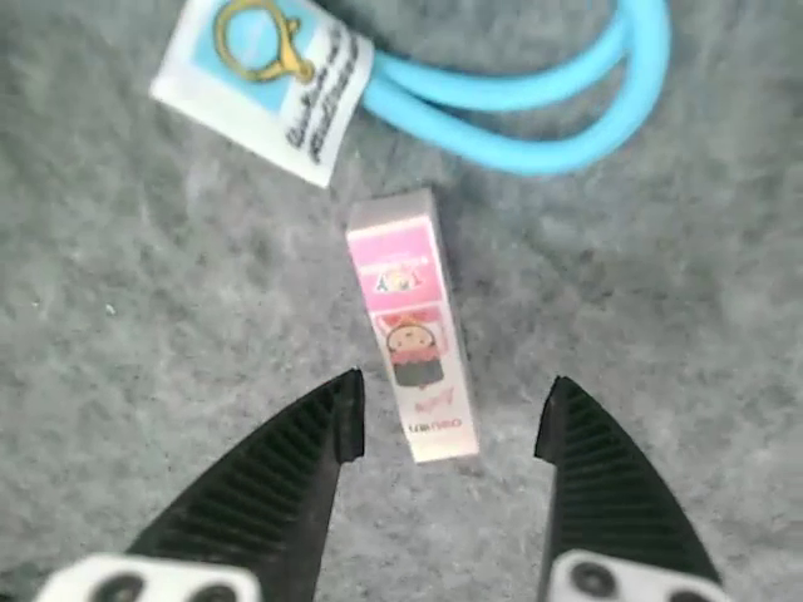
Relative to the small pink eraser, the white paper tag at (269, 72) is on the left in the image.
Looking at the image, the white paper tag is positioned relative to the small pink eraser in this vertical direction: up.
